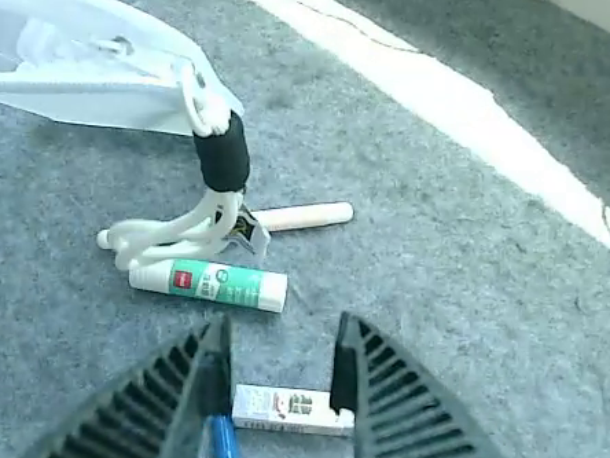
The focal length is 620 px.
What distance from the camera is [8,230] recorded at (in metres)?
0.34

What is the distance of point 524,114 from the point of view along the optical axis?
1.355 feet

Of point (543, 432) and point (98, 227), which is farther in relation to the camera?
point (98, 227)

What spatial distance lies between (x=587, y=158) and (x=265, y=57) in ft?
0.72

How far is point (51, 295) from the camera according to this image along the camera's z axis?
12.73 inches

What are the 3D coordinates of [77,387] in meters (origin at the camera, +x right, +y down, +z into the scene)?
(-0.110, 0.077, 0.298)

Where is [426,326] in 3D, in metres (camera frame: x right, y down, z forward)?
(0.063, 0.051, 0.327)

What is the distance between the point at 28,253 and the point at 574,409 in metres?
0.29

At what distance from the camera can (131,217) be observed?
35.2 cm

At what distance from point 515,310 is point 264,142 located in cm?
17.6

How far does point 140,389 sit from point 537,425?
0.25 meters

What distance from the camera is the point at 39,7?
186 millimetres

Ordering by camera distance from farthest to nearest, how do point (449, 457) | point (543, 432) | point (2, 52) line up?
1. point (543, 432)
2. point (2, 52)
3. point (449, 457)

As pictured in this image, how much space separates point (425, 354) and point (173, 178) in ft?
0.58

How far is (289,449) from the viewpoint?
29.0 cm

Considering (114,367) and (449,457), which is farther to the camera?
(114,367)

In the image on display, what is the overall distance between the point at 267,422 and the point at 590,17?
0.38 metres

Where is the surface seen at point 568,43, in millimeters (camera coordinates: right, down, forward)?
(188, -133, 452)

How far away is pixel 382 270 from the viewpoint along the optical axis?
344 millimetres

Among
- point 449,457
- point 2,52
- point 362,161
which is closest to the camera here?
point 449,457

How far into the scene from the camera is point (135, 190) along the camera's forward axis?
36.2cm

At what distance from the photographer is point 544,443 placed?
0.979 ft

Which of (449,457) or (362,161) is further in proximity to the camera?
(362,161)
